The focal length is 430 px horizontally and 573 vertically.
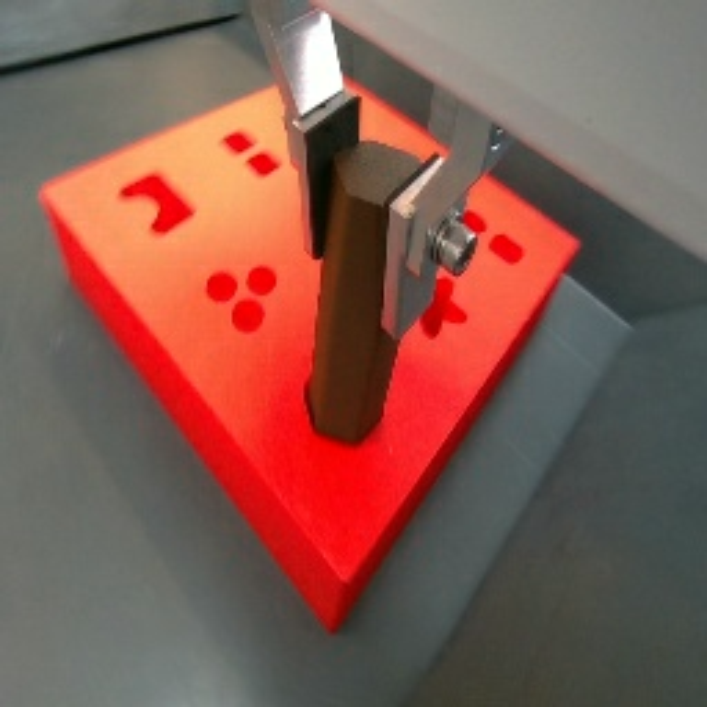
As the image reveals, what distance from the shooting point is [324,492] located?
17.0cm

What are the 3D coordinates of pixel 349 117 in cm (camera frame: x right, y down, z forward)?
(0.1, -5.6, 13.6)

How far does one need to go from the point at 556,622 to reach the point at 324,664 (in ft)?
0.321

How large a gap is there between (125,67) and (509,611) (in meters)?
0.470

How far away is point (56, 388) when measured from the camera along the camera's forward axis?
23.4cm

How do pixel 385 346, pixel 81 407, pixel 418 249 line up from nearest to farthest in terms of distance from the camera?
pixel 418 249
pixel 385 346
pixel 81 407

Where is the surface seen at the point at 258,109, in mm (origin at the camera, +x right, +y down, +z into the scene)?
(-63, -132, 309)

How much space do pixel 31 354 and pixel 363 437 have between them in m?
0.197

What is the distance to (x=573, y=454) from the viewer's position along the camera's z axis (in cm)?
25.0

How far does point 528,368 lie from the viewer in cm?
28.9

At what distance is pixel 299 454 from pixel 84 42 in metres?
0.422

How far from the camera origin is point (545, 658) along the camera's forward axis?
0.546 ft

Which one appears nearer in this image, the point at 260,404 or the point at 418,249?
the point at 418,249

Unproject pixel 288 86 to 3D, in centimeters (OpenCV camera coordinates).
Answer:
(-1.6, -5.7, 12.3)

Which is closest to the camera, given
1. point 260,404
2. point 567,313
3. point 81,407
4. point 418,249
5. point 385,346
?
point 418,249

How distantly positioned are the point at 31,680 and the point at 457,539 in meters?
0.190

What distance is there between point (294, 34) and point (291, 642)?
176 millimetres

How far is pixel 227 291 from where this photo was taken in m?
0.227

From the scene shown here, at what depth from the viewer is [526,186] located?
1.141 ft

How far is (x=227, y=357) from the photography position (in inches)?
7.73

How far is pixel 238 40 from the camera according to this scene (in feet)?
1.573

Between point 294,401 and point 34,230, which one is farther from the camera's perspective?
point 34,230

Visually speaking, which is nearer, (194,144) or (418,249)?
(418,249)
